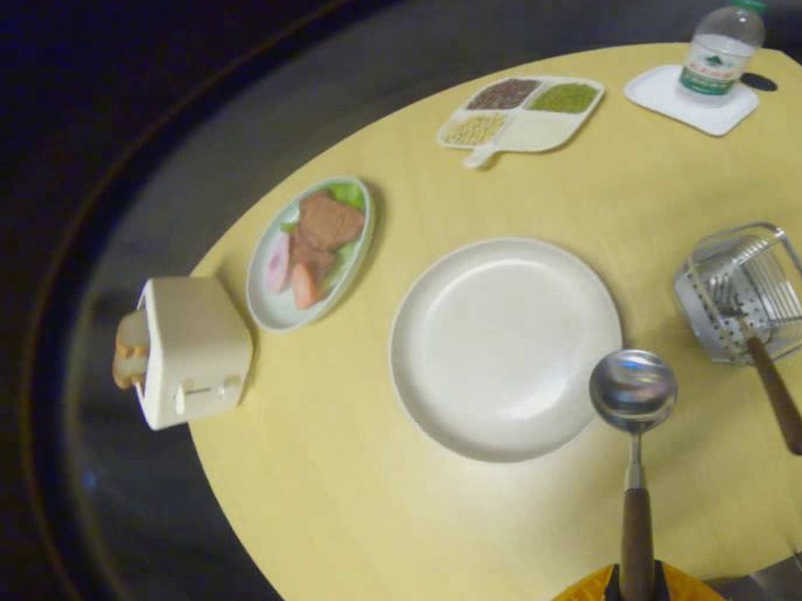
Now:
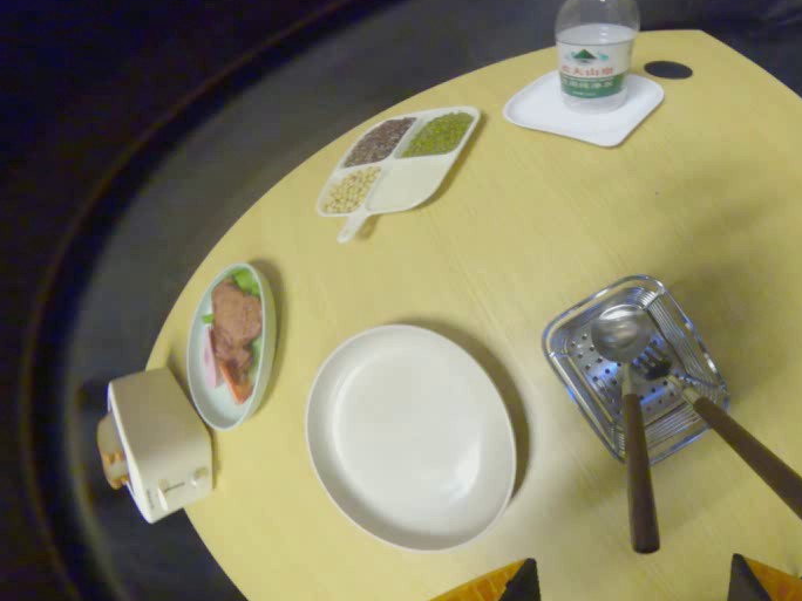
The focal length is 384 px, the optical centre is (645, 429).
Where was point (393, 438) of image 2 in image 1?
[484, 348]
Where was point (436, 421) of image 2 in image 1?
[536, 335]
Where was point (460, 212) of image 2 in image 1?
[584, 164]
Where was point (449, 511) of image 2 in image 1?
[527, 425]
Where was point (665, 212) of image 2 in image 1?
[758, 195]
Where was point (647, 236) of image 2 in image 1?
[743, 211]
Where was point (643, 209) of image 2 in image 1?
[740, 189]
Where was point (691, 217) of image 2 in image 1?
[777, 202]
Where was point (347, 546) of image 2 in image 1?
[392, 463]
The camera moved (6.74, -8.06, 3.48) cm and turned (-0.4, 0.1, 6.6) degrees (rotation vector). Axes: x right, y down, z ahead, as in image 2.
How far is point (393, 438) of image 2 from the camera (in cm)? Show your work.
Same point in image 1: (484, 348)
Lens distortion: too large to triangulate
Depth by eye ≈ 29.3 cm
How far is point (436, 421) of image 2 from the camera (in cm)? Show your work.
Same point in image 1: (536, 335)
Lens distortion: too large to triangulate
Depth by eye ≈ 29.5 cm
